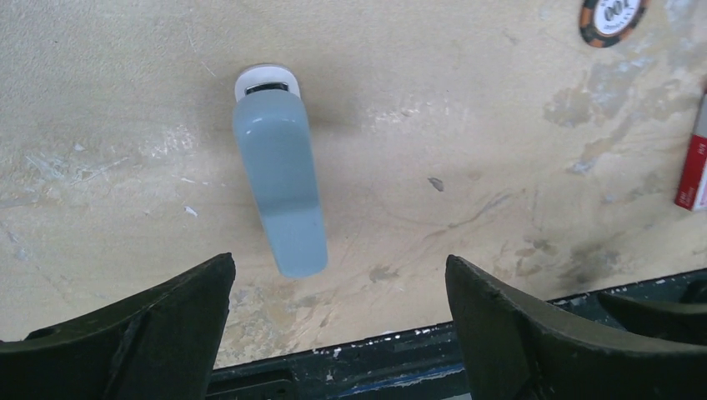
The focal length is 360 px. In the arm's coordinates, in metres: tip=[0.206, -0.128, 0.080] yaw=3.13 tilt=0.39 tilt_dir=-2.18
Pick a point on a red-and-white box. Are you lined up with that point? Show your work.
Red-and-white box: at (688, 191)
Going straight down, the gripper lands at: (328, 223)
Gap right in the image ≈ 0.290 m
Gap up in the image ≈ -0.032 m (measured parallel to the ground, though from here the point appears above the landing spot)
Image right, in the arm's axes = (cos(yaw), sin(yaw)) = (cos(3.13), sin(3.13)) = (-1.000, 0.012)
Image up, in the arm's axes = (-sin(yaw), cos(yaw)) = (-0.012, -1.000)
Move = gap right × image right + gap up × image up = 0.290 × (-1.000, 0.012) + (-0.032) × (-0.012, -1.000) = (-0.290, 0.035) m
Target = tip + move = (0.206, -0.128) + (-0.290, 0.035) = (-0.084, -0.093) m
Length of the move = √((-0.290)² + 0.035²) = 0.292 m
Lined up (within 0.02 m)? 0.292 ≥ 0.02, so no
